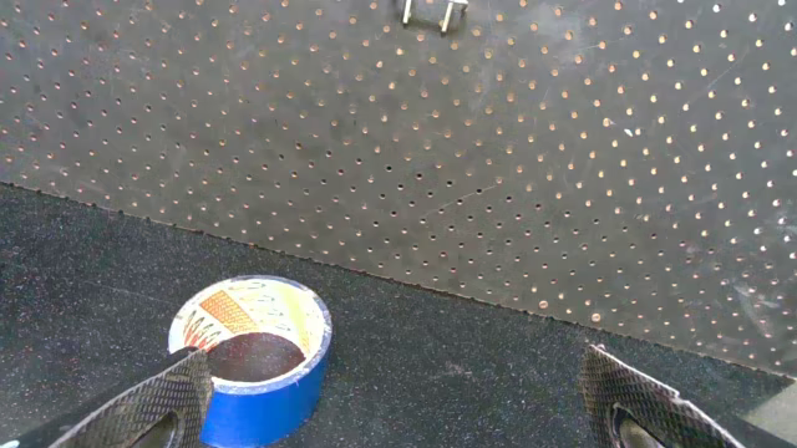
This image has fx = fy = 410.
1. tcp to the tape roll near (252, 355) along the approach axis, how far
12.7 cm from the fingertips.
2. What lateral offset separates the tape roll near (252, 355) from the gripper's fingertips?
Looks like 10.1 cm to the left.
